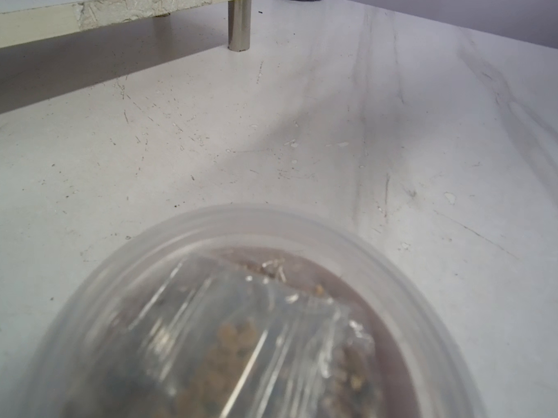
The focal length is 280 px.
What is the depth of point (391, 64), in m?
0.305
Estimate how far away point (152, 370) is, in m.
0.092
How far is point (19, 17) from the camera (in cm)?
16.2
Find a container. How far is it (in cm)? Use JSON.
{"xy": [342, 389], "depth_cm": 7.8}
